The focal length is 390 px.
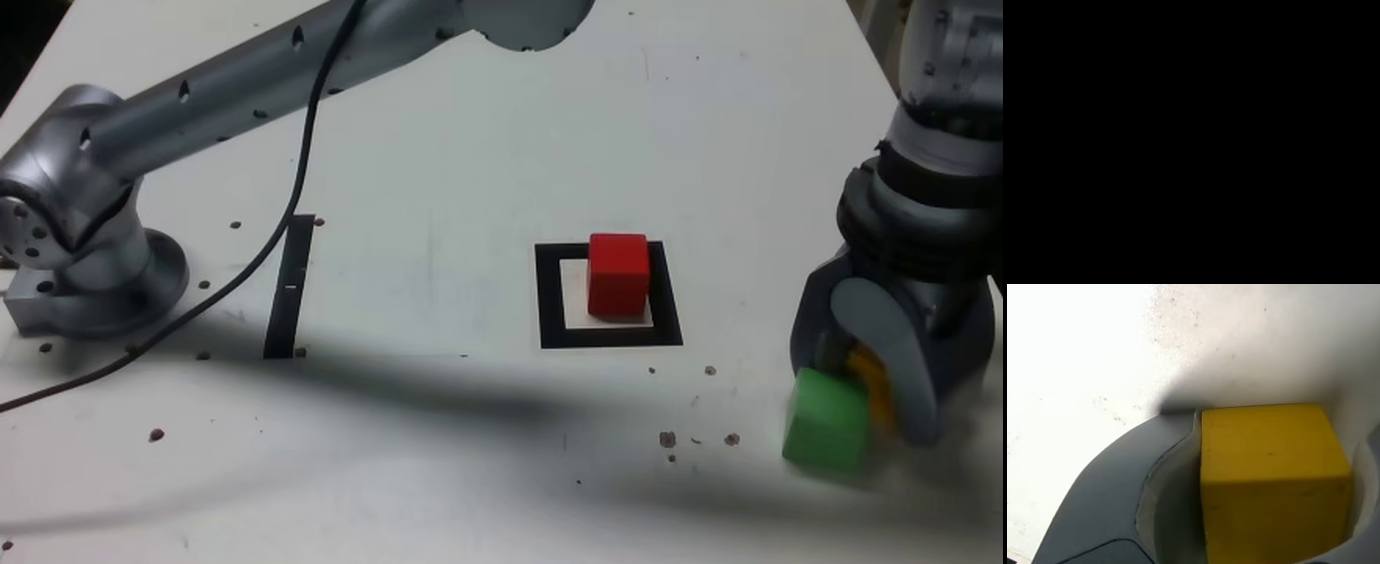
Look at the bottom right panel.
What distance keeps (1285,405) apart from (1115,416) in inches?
2.31

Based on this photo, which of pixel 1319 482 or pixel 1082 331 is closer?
pixel 1319 482

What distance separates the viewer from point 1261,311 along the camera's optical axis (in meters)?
0.117

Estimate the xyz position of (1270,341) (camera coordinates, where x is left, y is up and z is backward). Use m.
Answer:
(-0.024, 0.025, -0.121)

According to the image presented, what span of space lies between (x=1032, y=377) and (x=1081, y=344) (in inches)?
0.84

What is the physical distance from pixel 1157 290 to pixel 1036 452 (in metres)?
0.076

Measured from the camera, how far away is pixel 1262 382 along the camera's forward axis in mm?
128

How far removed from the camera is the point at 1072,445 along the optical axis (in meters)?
0.144

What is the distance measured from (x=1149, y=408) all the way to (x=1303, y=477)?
60mm

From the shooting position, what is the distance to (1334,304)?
11.5cm

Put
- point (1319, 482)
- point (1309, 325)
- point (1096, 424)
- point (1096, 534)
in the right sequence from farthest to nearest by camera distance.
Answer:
point (1096, 424), point (1309, 325), point (1319, 482), point (1096, 534)

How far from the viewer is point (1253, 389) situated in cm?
13.0

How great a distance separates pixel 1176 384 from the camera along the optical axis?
130 mm

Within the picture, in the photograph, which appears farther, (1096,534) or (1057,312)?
(1057,312)

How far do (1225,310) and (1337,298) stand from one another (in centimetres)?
3.3

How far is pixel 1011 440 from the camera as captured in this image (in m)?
0.143

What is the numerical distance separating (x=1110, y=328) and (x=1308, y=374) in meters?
0.064

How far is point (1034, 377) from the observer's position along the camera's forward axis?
13.0 cm

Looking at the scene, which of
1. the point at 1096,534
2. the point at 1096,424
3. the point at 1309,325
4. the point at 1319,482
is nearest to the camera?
the point at 1096,534

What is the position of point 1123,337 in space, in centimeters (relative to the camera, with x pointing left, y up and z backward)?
(2.2, 2.6, -12.2)

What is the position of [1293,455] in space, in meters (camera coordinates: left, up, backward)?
(-0.027, -0.009, -0.105)

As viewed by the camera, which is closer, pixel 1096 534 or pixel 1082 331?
pixel 1096 534

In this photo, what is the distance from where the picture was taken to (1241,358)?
0.408ft
